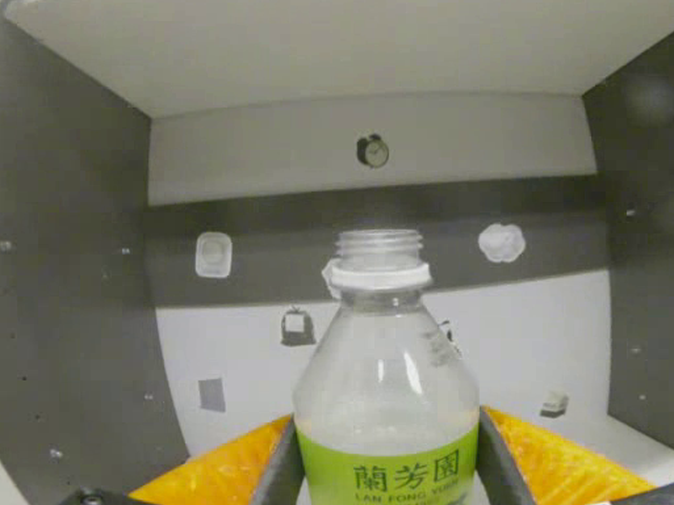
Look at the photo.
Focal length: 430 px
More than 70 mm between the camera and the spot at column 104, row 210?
yes
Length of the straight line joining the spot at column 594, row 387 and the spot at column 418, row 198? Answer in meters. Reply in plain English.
The spot at column 418, row 198 lies at a distance from the spot at column 594, row 387 of about 0.150 m.
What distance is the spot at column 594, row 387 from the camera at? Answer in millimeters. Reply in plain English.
In camera coordinates, the spot at column 594, row 387 has a depth of 184 mm.
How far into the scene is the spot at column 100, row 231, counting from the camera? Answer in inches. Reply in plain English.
The range from the camera to the spot at column 100, row 231 is 6.0 in.
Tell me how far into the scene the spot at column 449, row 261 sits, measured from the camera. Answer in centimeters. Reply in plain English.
Measured from the camera, the spot at column 449, row 261 is 18.6 cm away.
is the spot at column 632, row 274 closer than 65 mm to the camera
no
